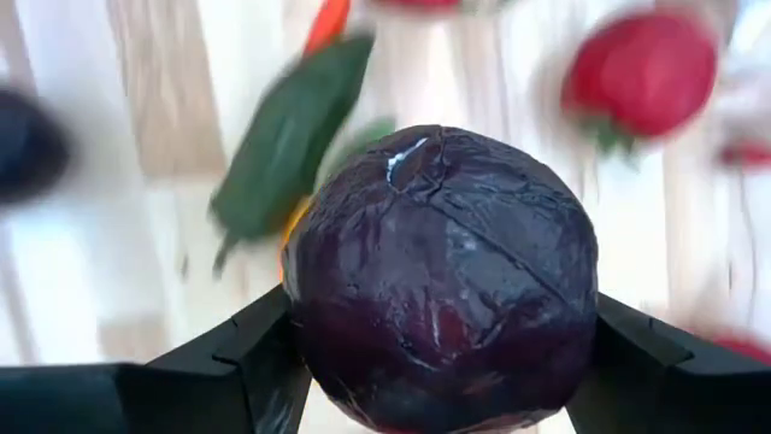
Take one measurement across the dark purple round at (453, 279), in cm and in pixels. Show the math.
True span ~ 6.1 cm
Opposite edges: (284, 279), (596, 279)
Span in the image = 596 - 284 = 312 px
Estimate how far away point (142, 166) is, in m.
0.21
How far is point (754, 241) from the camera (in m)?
0.25
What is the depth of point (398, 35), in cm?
21.9
